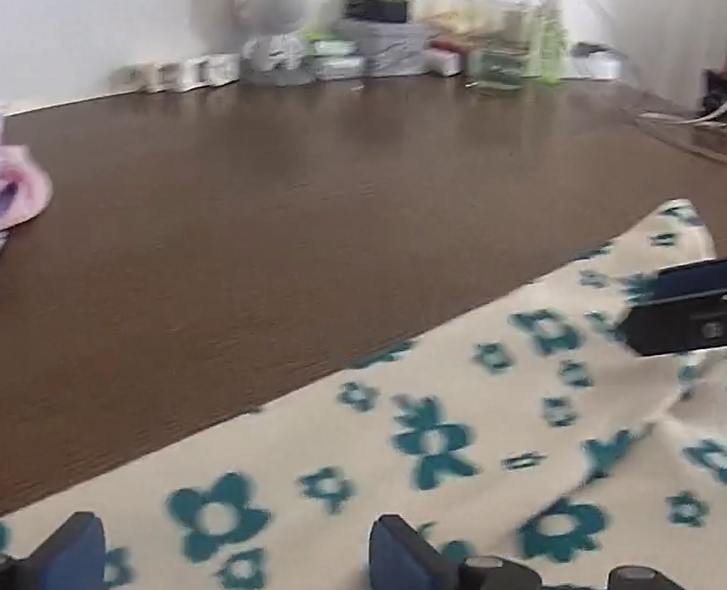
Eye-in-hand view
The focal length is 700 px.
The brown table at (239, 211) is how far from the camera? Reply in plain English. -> The z-distance from the camera to the brown table at (239, 211) is 39.6 centimetres.
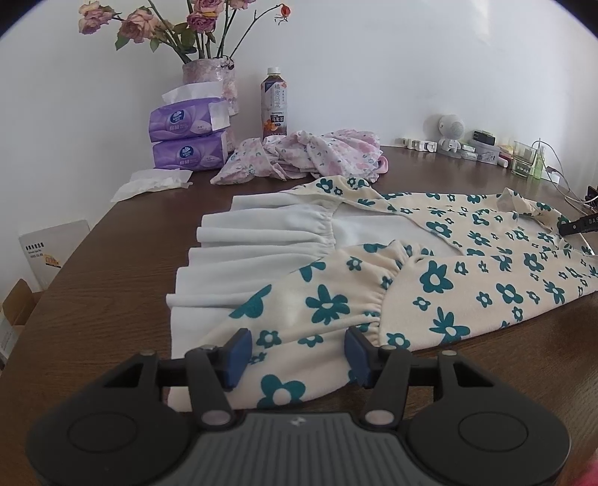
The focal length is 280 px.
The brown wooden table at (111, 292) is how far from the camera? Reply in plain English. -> The z-distance from the camera to the brown wooden table at (111, 292) is 21.1 centimetres.
